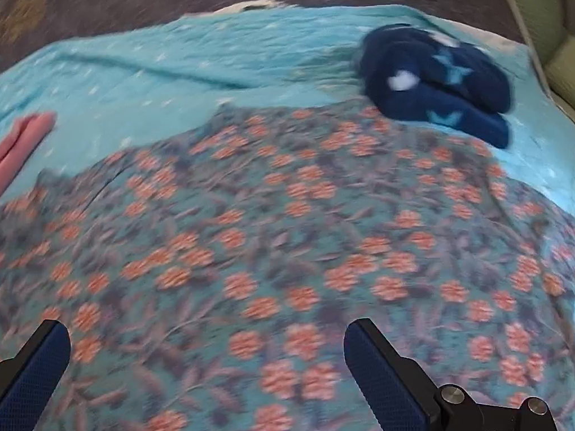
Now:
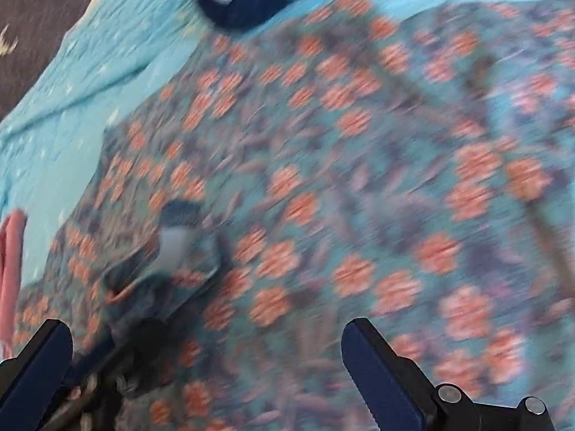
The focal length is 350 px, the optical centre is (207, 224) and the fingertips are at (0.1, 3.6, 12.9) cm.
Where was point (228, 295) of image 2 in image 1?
[354, 268]
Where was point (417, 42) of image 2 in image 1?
[511, 191]
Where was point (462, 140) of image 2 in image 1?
[524, 251]
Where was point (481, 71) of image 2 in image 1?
[540, 225]
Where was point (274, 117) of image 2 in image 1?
[405, 179]
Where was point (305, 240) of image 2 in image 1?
[423, 258]
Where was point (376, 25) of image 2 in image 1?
[493, 167]
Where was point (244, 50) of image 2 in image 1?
[388, 127]
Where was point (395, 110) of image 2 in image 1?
[488, 219]
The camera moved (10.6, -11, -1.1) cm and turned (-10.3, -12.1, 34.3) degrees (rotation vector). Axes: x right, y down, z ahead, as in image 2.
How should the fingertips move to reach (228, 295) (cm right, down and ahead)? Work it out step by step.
Same point in image 1: (354, 268)
Lens distortion: small
Corrected for the turn = (354, 268) rotated by (10.3, 12.1, -34.3) degrees = (430, 83)
Disparity in y = 83 - 295 = -212 px
Pixels from centre = 83 - 224 = -141 px
Depth = (focal length · move down - pixels from centre · move ahead) / disparity = (350 · (-11) - (-141) · (-1.1)) / (-212) = (-3850 - 155.1) / (-212) = -4005.1 / (-212) = 18.9 cm
Right of the camera = (x - centre x) · depth / focal length = (228 - 207) · 18.9 / 350 = 1.1 cm
Down from the camera = (y - centre y) · depth / focal length = (295 - 224) · 18.9 / 350 = 3.8 cm
Offset = (right, down, depth) - fingertips = (1.1, 3.8, 18.9) - (0.1, 3.6, 12.9) = (1.0, 0.2, 6.0) cm
Between the fingers? no
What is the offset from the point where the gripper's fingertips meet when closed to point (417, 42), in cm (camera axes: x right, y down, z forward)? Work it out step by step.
Same point in image 1: (511, 191)
Lens distortion: too large to triangulate
Depth ≈ 14.8 cm
Right of the camera ≈ 11.6 cm
Down from the camera ≈ -10.1 cm
Offset = (right, down, depth) - fingertips = (11.6, -10.1, 14.8) - (0.1, 3.6, 12.9) = (11.5, -13.7, 1.9) cm
Between the fingers? no
